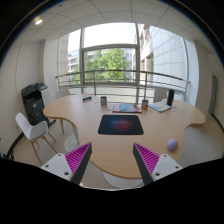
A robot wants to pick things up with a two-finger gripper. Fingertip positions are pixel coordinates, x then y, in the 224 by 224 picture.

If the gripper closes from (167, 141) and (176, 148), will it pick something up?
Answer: Yes

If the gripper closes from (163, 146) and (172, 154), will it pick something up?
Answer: No

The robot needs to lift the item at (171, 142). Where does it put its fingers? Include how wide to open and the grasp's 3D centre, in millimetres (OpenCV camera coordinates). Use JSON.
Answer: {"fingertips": [[166, 142], [177, 148]], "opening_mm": 86, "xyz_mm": [344, 194, 383]}

